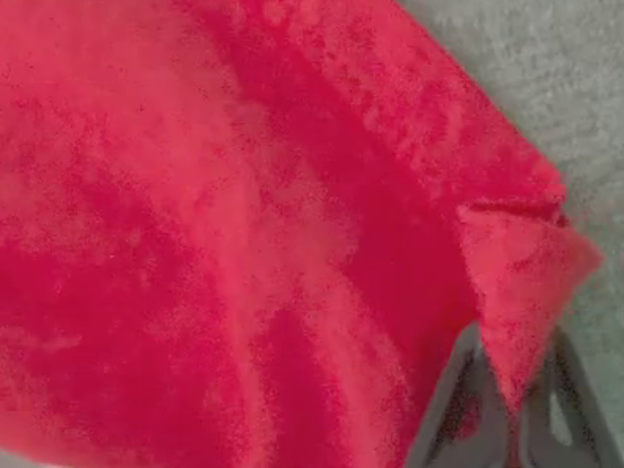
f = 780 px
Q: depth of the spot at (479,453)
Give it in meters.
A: 0.077
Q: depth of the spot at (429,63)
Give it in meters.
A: 0.111
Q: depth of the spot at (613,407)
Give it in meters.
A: 0.101
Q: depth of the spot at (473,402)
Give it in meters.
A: 0.086
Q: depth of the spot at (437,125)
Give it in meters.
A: 0.109
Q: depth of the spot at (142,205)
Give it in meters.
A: 0.124
